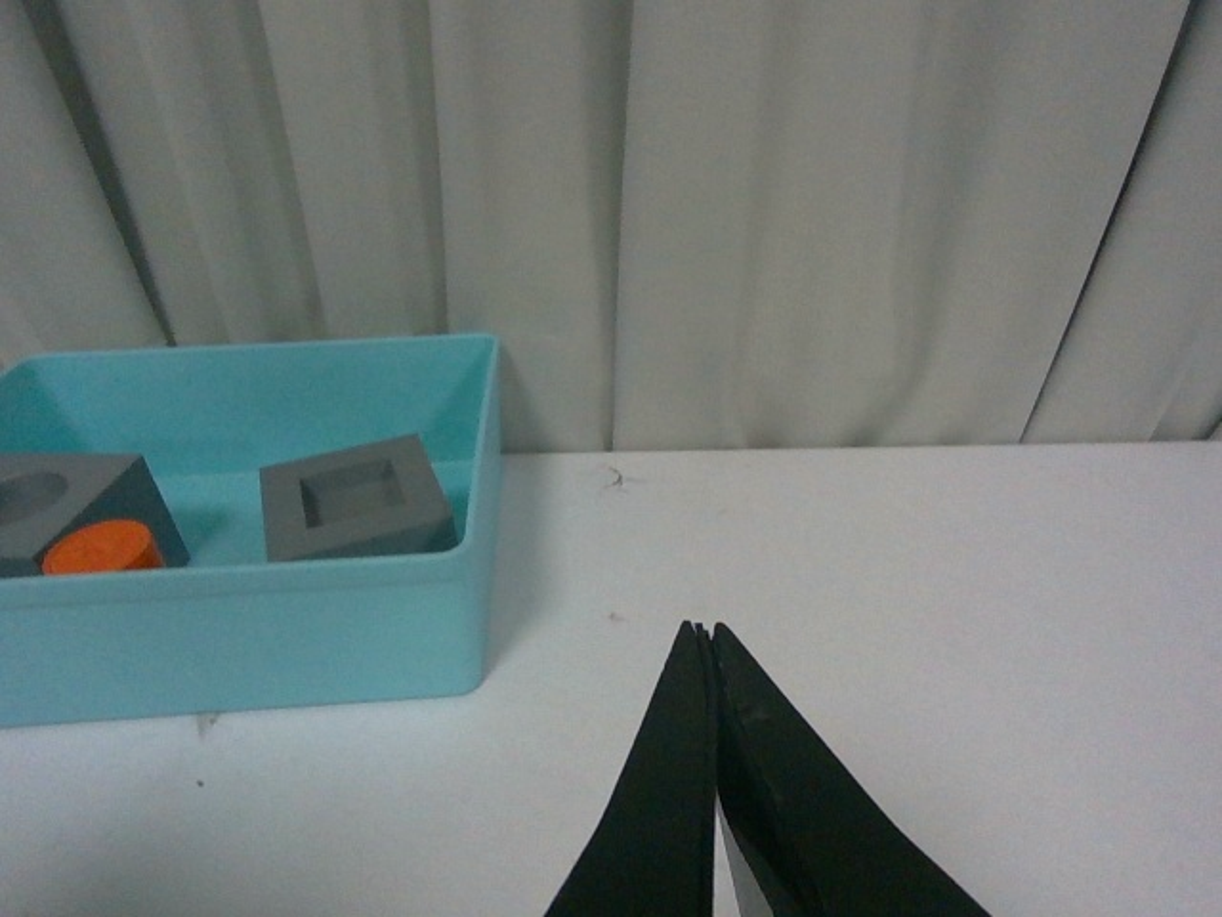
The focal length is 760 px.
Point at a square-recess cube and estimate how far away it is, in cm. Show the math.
Location: (363, 501)
Edge pixels: (264, 507), (441, 491)
Size in the image = √((441 - 264)² + (507 - 491)²) = 178 px
Actual size ≈ 9.2 cm
Distance = focal length · actual size / size in the image = 760 · 9.2 / 178 = 39.3 cm
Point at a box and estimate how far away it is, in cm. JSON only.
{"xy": [231, 631], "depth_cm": 35.0}
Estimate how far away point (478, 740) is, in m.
0.37
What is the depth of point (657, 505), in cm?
53.1
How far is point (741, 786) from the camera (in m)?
0.08
